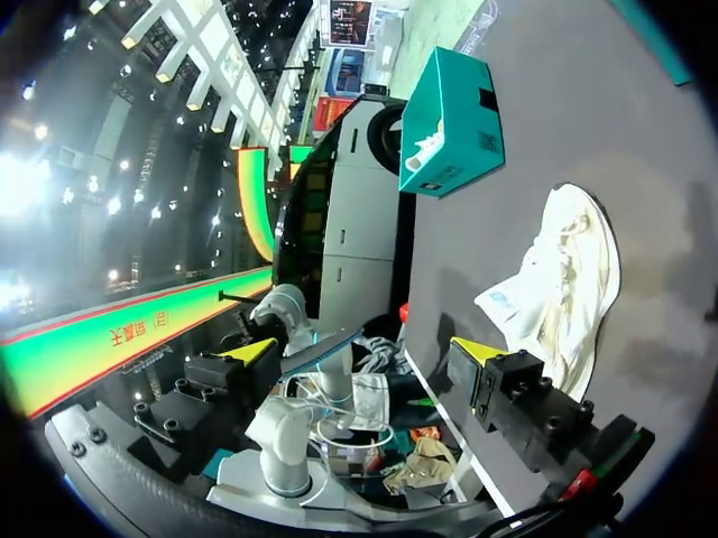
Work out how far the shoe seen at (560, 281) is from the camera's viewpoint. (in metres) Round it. 0.17m
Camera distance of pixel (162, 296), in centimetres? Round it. 390cm
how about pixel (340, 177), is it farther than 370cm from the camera No
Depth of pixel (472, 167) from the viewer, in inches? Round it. 18in
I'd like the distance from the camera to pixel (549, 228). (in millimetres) 207mm
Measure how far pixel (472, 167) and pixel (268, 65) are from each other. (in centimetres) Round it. 892cm
